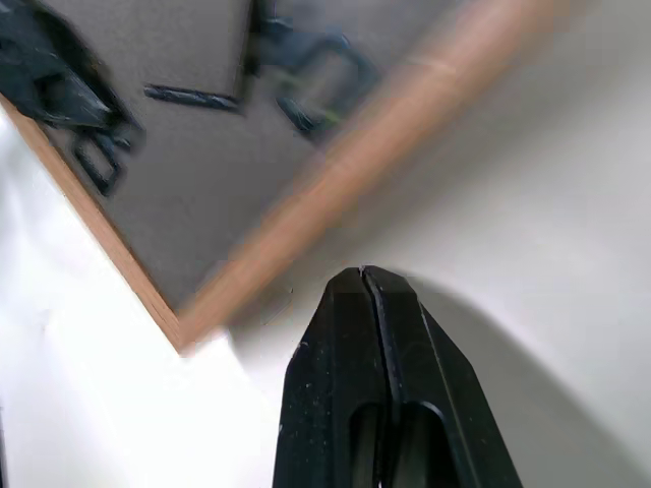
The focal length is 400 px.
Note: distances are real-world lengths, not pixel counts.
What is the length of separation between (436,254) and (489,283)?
0.013 m

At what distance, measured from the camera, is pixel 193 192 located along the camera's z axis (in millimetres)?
110

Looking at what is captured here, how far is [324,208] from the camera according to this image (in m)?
0.087

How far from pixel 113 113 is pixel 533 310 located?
0.123 m

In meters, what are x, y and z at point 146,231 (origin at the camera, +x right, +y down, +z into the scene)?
(-0.052, -0.004, 0.120)

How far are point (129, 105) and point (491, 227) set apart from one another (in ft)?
0.350

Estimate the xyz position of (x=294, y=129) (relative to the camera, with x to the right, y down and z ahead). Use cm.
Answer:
(-0.6, -2.6, 9.2)

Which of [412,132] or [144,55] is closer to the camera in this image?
[412,132]

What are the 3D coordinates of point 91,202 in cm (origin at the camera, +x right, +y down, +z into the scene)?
(-7.4, -1.3, 12.9)

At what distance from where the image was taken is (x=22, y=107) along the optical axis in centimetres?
12.3

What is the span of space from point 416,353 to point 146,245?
0.089m

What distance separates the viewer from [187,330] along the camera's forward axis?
0.360 ft

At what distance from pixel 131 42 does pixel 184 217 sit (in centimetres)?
5.4

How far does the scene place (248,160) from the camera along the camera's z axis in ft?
0.326

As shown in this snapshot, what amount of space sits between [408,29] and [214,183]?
2.35 inches

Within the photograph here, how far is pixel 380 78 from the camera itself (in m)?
0.080

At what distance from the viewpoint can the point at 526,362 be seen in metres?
0.085

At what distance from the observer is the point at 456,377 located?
0.210ft

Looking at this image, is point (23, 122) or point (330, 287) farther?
point (23, 122)

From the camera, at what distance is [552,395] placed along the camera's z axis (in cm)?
8.3

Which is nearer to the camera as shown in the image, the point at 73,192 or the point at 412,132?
the point at 412,132
